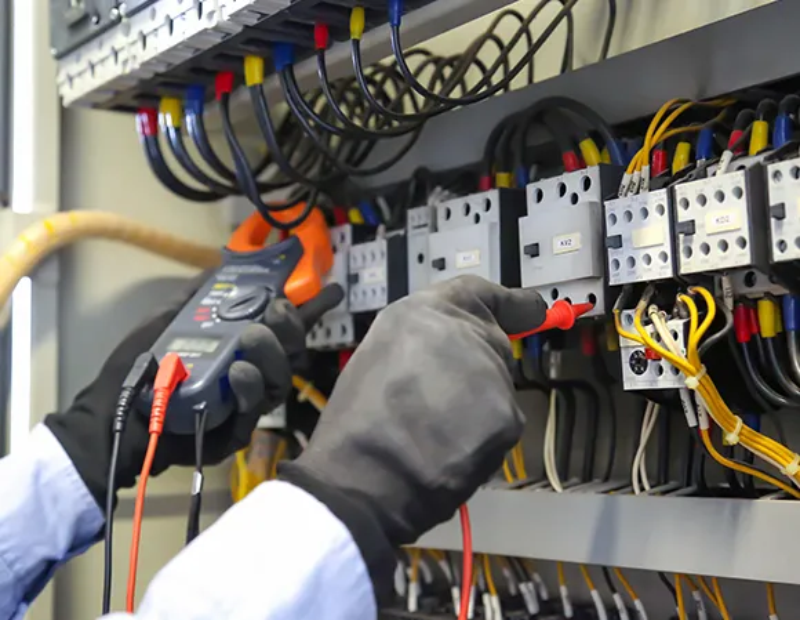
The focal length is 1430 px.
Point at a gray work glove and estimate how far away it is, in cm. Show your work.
Pixel: (418, 414)
Edges: (352, 533), (495, 285)
Size in pixels = √((495 - 352)² + (533 - 285)²) = 286 px
Actual size ≈ 14.6 cm
Distance from the camera = focal length × actual size / size in pixels = 1430 × 14.6 / 286 = 73.0 cm
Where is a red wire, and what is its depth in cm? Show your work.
Pixel: (140, 521)
Edges: (127, 611), (152, 434)
Size in pixels = √((152 - 127)² + (611 - 434)²) = 179 px
Actual size ≈ 11.1 cm
Distance from the camera = focal length × actual size / size in pixels = 1430 × 11.1 / 179 = 88.7 cm
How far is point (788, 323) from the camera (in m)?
0.83
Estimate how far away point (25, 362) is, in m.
1.11
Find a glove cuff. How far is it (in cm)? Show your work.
Pixel: (353, 524)
Edges: (297, 463), (392, 590)
Size in pixels = √((392 - 297)² + (590 - 463)²) = 159 px
Actual size ≈ 7.8 cm
Distance from the camera = focal length × actual size / size in pixels = 1430 × 7.8 / 159 = 70.2 cm
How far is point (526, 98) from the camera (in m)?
1.00
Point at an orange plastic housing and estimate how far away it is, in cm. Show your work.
Pixel: (309, 242)
Edges: (247, 218), (327, 272)
Size in pixels = √((327 - 247)² + (272 - 218)²) = 97 px
Actual size ≈ 7.2 cm
Distance from the camera = focal length × actual size / size in pixels = 1430 × 7.2 / 97 = 106.1 cm
